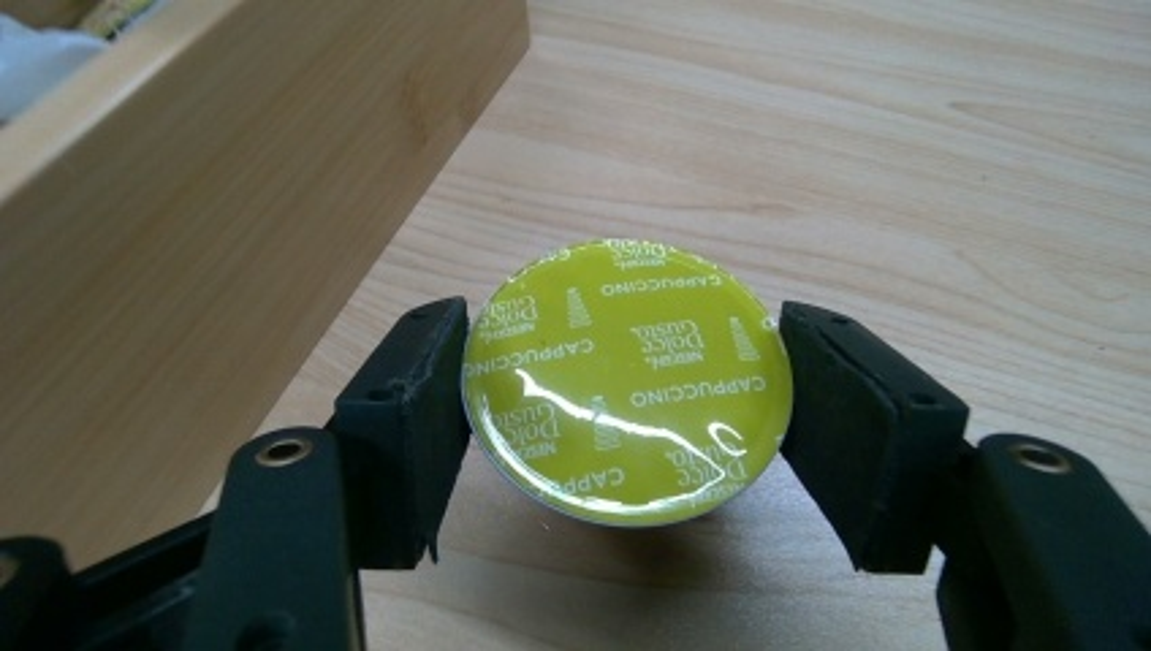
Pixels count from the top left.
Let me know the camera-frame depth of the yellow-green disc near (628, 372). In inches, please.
3.4 inches
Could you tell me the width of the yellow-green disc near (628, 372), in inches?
1.9 inches
